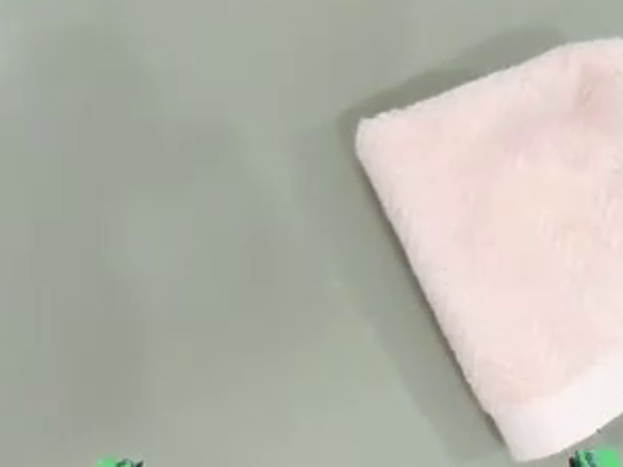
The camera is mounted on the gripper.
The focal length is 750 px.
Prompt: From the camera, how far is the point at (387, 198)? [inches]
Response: 18.6 inches

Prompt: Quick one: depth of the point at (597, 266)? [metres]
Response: 0.480 metres

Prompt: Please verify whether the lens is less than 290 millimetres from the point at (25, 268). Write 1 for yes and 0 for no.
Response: 0

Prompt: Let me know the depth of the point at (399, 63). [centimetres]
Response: 54.0 centimetres

